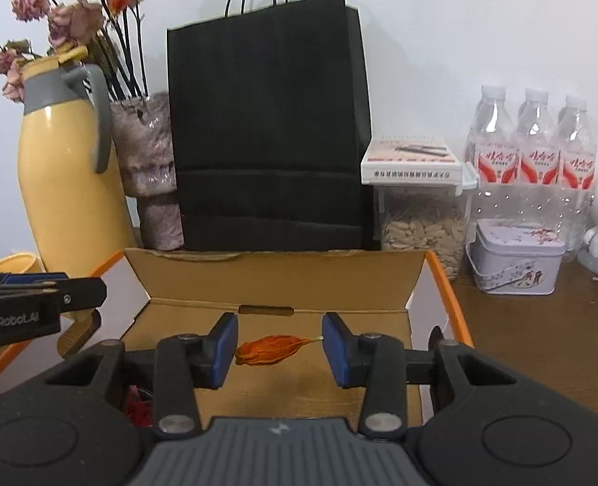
depth reading for the point at (219, 97) (inches): 15.8
distance the point at (45, 266) to the point at (513, 60) (inches): 26.4
range offset the point at (44, 360) behind the point at (2, 321) (inches): 5.3
the point at (45, 266) depth estimate (inches): 14.6
